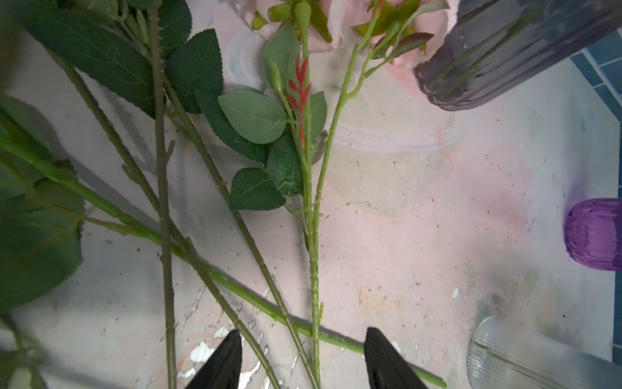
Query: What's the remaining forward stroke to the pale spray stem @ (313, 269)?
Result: ~0.053 m
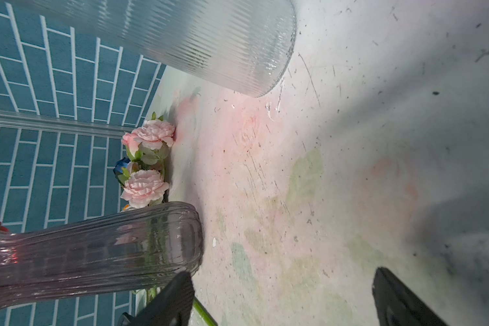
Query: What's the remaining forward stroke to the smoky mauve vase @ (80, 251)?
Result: ~0.107 m
